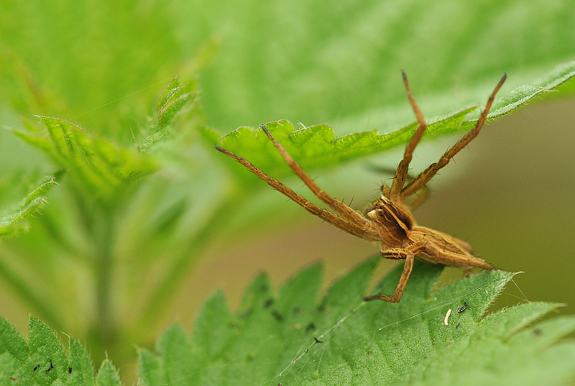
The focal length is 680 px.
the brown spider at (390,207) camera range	6.0 centimetres.
